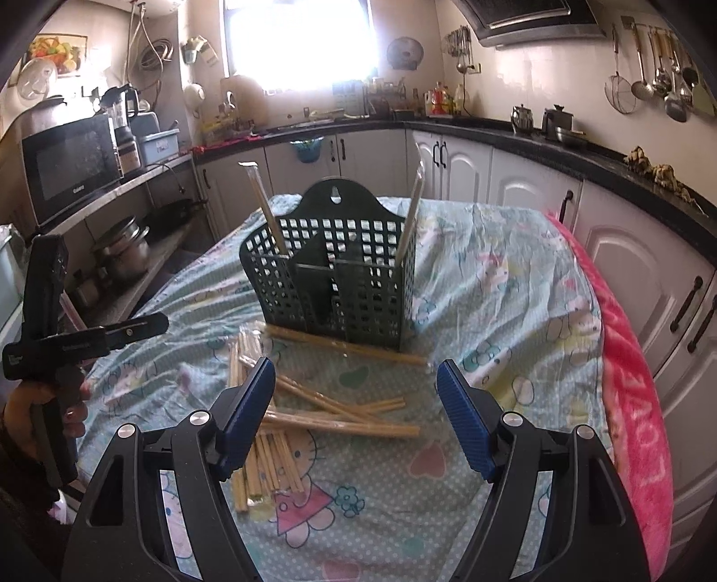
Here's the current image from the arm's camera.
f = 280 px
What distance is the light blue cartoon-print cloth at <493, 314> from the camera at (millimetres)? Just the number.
315
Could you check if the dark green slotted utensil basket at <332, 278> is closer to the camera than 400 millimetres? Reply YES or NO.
YES
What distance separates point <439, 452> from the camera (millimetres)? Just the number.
193
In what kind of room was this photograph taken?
The photograph was taken in a kitchen.
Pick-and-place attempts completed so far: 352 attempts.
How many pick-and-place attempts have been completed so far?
352 attempts
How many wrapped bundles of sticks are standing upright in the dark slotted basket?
Two
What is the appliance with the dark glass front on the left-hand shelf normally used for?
Heating food
